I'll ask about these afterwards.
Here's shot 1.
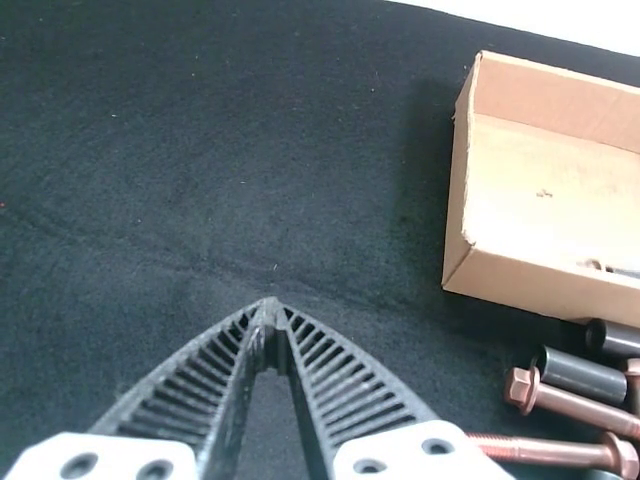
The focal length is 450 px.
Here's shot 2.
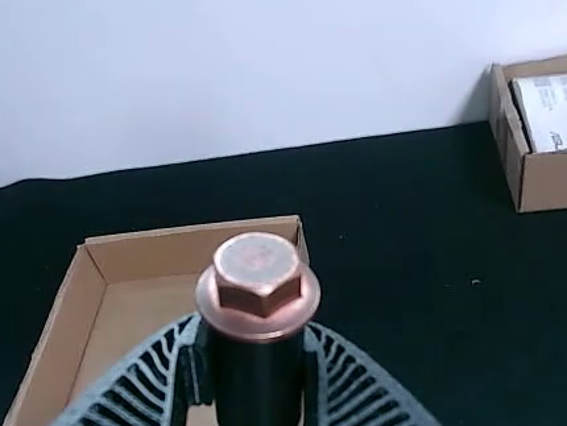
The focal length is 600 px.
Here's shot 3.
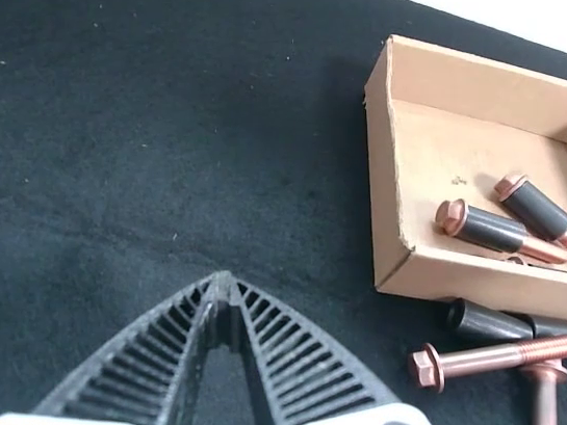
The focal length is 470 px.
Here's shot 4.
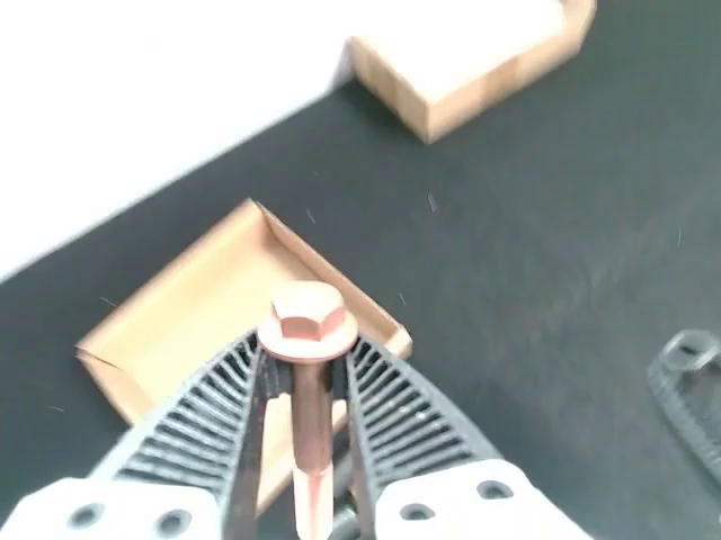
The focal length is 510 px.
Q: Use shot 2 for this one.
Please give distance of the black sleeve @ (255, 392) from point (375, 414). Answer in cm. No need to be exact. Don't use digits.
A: Three centimetres
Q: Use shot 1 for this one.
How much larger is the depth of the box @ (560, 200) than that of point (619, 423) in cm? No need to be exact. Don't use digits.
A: Nine centimetres
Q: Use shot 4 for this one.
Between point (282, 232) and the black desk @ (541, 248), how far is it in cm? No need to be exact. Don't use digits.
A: Twenty-three centimetres
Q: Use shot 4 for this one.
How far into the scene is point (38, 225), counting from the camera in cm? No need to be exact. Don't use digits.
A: Fifty-one centimetres
